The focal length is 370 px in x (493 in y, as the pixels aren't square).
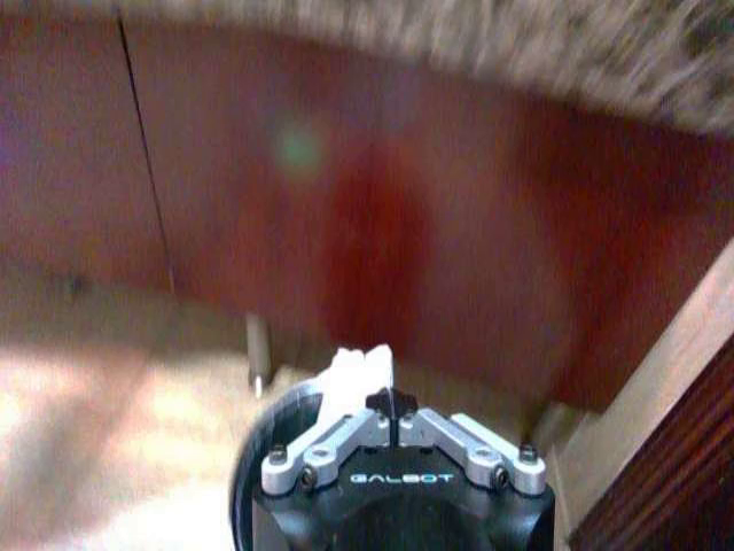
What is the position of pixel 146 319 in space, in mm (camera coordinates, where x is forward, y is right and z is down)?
(843, -507, 61)

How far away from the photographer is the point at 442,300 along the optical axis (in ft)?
1.85

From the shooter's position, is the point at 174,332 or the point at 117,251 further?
the point at 174,332

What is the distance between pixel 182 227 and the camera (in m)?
0.58

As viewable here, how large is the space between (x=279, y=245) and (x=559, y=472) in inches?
25.78

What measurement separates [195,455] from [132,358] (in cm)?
23.2

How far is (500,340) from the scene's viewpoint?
580 mm

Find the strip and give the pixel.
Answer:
(357, 380)

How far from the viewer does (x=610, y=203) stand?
17.75 inches

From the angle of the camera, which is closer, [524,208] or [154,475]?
[524,208]

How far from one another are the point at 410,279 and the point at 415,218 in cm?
7.8

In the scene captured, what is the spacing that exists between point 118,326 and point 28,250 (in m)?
0.20

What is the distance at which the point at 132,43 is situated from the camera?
1.492ft

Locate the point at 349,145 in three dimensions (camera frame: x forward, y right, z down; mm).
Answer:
(471, -26, -131)

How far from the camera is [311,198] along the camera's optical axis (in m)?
0.52

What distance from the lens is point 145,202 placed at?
565 mm

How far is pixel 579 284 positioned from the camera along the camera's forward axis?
0.51 metres

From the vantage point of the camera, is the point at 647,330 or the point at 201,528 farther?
the point at 201,528
